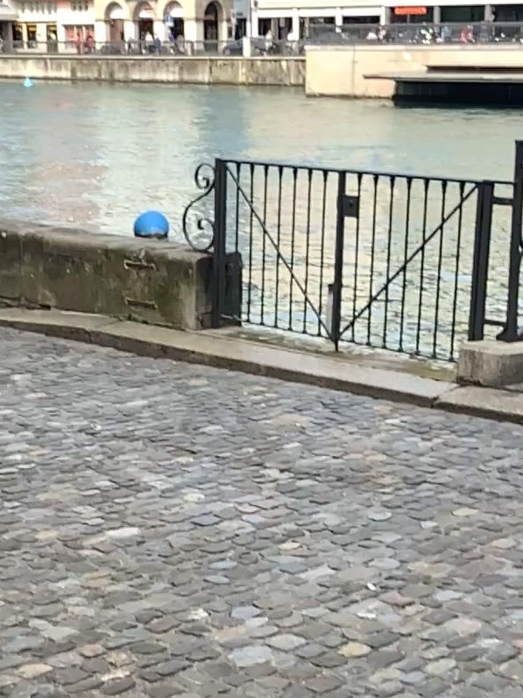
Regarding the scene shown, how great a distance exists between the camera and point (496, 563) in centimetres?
434

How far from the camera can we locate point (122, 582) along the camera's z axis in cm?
413

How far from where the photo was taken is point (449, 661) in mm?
3574

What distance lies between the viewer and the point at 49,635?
12.2 feet

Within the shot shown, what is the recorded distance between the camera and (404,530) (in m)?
4.66
